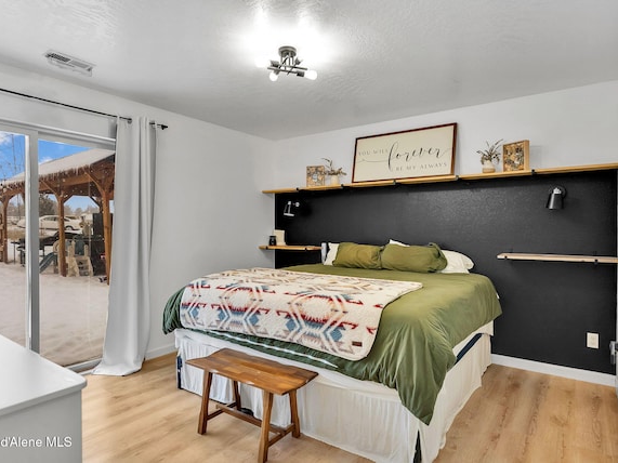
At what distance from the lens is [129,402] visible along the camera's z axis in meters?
2.72

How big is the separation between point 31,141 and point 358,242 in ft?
10.5

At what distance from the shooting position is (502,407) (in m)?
2.68

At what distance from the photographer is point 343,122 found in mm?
4261

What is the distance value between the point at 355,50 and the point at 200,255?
8.67ft

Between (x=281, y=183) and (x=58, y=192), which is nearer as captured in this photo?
(x=58, y=192)

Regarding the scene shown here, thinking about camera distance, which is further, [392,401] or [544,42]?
[544,42]

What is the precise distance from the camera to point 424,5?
2.02 meters

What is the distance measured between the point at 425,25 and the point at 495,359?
2.91m

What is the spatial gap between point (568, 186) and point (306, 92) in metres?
2.36

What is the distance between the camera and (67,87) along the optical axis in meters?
3.06

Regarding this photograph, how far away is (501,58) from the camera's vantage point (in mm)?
2645

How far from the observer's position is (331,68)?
2.82m

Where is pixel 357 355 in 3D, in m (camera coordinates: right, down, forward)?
(0.26, 0.65, 2.00)

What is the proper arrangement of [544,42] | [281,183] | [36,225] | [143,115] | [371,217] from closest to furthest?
[544,42] → [36,225] → [143,115] → [371,217] → [281,183]

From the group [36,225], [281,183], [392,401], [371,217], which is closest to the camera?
[392,401]

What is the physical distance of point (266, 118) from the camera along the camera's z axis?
13.3ft

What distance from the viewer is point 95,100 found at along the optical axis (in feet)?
10.6

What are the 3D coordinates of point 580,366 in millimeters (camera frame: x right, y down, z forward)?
(2253, 1118, 3163)

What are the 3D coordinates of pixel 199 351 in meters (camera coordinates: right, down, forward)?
(-0.82, 0.90, 2.85)

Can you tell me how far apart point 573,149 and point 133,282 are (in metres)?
3.92

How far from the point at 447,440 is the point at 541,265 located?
6.12ft

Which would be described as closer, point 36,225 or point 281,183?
point 36,225
